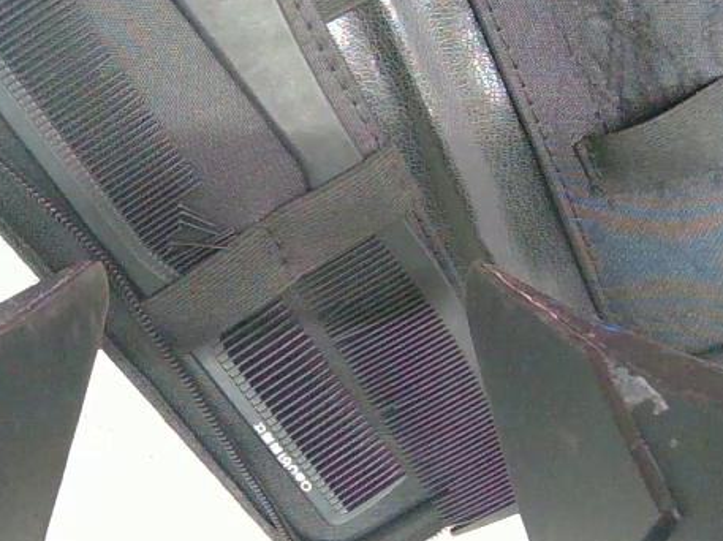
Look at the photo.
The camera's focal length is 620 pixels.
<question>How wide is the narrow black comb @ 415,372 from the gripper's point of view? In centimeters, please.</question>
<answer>2.9 cm</answer>
